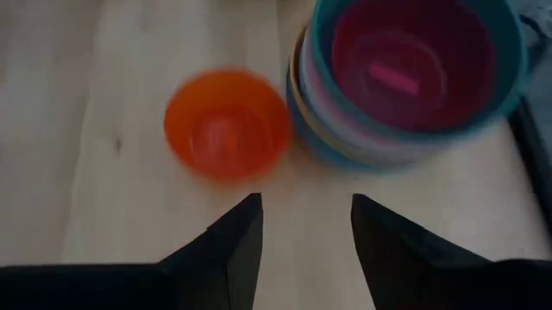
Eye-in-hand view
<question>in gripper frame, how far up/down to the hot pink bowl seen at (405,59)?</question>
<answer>up 4.9 centimetres</answer>
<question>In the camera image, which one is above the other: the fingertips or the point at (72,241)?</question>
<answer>the fingertips</answer>
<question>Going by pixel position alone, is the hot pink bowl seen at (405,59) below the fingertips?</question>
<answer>no</answer>
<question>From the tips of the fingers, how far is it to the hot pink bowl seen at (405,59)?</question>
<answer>approx. 20.5 centimetres</answer>
